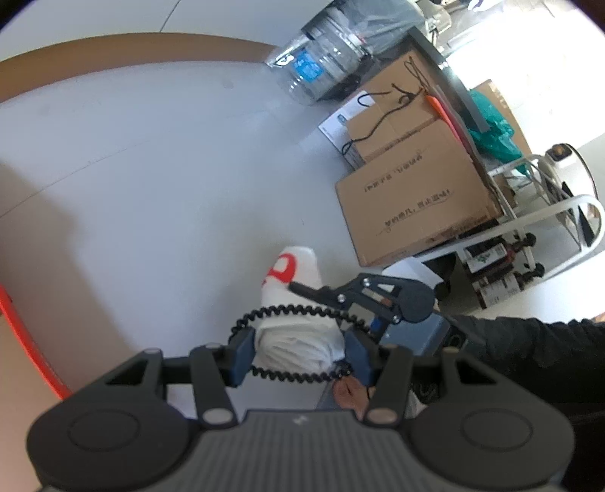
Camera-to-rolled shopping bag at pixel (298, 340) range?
156 millimetres
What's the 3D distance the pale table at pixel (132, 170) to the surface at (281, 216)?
279 millimetres
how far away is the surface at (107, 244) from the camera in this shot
277 millimetres
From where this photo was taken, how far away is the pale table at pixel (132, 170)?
334 millimetres
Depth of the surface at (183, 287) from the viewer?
331 millimetres
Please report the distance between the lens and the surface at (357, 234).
608 millimetres
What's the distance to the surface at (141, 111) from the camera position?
376 millimetres
